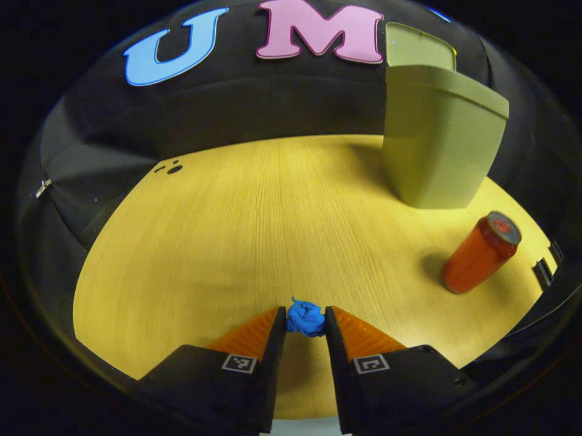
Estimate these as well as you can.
The camera sees point x=384, y=322 at a depth of 16.4 centimetres.
Comparing point x=359, y=126 with point x=196, y=184, the object at greater depth is point x=359, y=126.
The Euclidean distance from point x=257, y=135 to point x=384, y=322 measures 63.1 centimetres.
